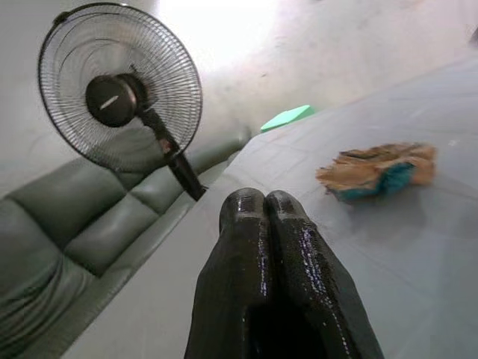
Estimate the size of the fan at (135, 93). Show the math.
Actual size ≈ 40.5 cm
Edge pixels: (39, 59), (200, 116)
Size in the image = √((200 - 39)² + (116 - 59)²) = 171 px
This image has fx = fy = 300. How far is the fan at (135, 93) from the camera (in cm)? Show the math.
Distance = focal length · actual size / size in the image = 300 · 40.5 / 171 = 71.1 cm
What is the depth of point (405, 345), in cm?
18.2
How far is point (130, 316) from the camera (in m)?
0.36
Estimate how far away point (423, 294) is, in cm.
20.6
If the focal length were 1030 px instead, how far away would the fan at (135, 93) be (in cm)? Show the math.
Distance = focal length · actual size / size in the image = 1030 · 40.5 / 171 = 243.9 cm
